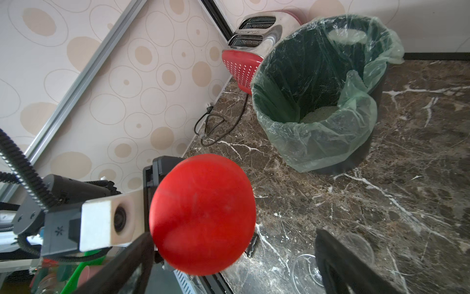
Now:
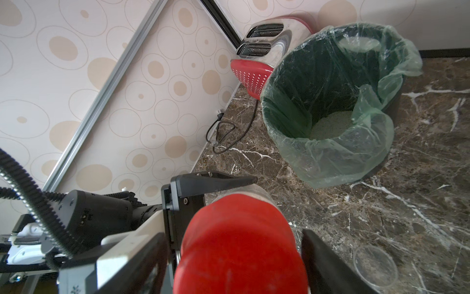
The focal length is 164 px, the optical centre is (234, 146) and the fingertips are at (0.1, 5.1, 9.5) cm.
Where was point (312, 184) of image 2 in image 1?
[298, 168]
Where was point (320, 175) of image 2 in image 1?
[306, 158]
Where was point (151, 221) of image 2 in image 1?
[133, 192]
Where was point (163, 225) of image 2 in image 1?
[145, 200]
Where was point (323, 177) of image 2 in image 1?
[309, 160]
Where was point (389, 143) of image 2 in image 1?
[372, 124]
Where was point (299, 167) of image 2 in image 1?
[287, 151]
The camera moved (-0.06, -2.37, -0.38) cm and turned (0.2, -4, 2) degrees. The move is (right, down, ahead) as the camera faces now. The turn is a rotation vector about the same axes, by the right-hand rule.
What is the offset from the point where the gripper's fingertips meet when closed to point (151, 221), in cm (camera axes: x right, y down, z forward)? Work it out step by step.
Match in image 1: (133, 192)
Lens distortion: small, but non-square pixels can throw off triangulation
Depth by eye ~ 15.6 cm
Right of the camera ~ -7.8 cm
Down from the camera ~ 6.7 cm
From the fingertips = (right, down, depth) - fingertips = (-7.8, 6.7, 15.6) - (0.1, 5.1, 9.5) = (-7.9, 1.6, 6.1) cm
Would the fingertips close on that exact spot? no
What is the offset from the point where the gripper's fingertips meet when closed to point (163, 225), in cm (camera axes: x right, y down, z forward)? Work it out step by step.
Match in image 1: (145, 200)
Lens distortion: small, but non-square pixels can throw off triangulation
Depth by eye ~ 17.6 cm
Right of the camera ~ -7.5 cm
Down from the camera ~ 7.9 cm
From the fingertips = (right, down, depth) - fingertips = (-7.5, 7.9, 17.6) - (0.1, 5.1, 9.5) = (-7.6, 2.8, 8.1) cm
Would the fingertips close on that exact spot? no
